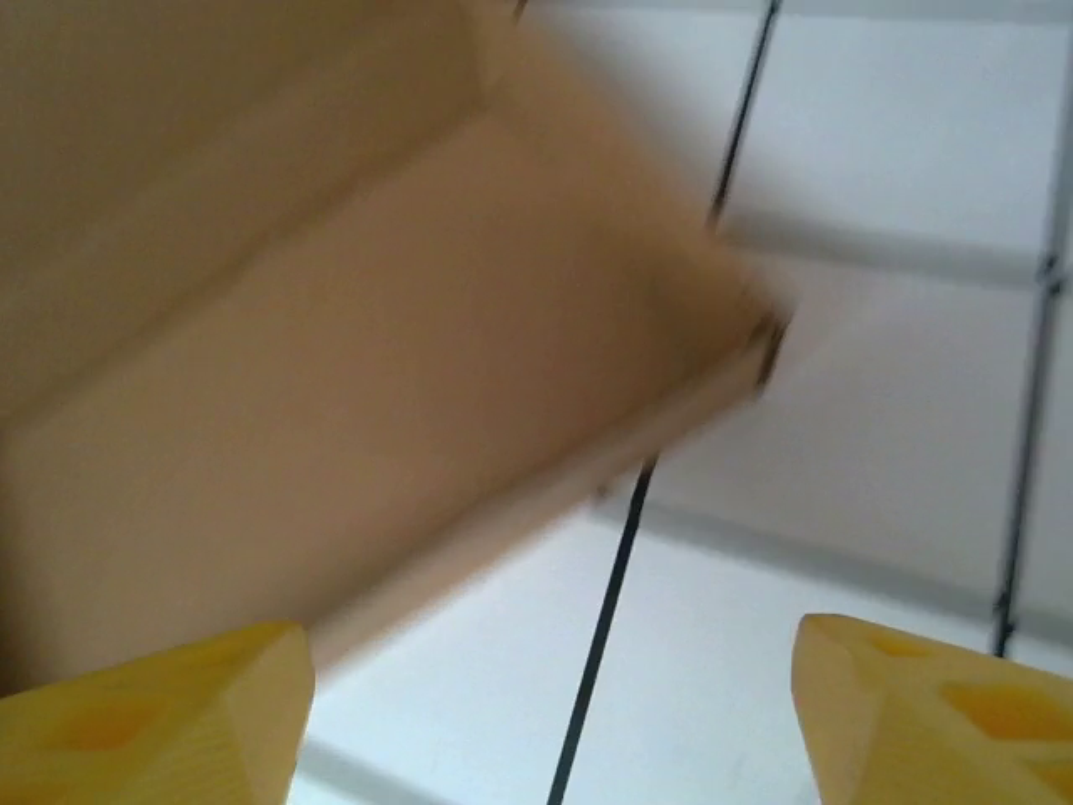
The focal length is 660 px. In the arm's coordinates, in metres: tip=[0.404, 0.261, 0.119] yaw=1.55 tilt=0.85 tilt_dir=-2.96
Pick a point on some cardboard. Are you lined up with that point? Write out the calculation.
Cardboard: pixel (356, 294)
Going straight down, the gripper lands at: (632, 655)
Offset right in the picture ≈ -0.095 m
Offset up in the picture ≈ 0.128 m
Picture right, in the arm's axes = (cos(yaw), sin(yaw)) = (cos(1.55), sin(1.55)) = (0.021, 1.000)
Picture up, in the arm's axes = (-sin(yaw), cos(yaw)) = (-1.000, 0.021)
Move = offset right × picture right + offset up × picture up = -0.095 × (0.021, 1.000) + 0.128 × (-1.000, 0.021) = (-0.130, -0.092) m
Goal = tip + move = (0.404, 0.261) + (-0.130, -0.092) = (0.274, 0.169) m
Distance to move = √((-0.130)² + (-0.092)²) = 0.159 m
Lined up (within 0.02 m)? 0.159 ≥ 0.02, so no
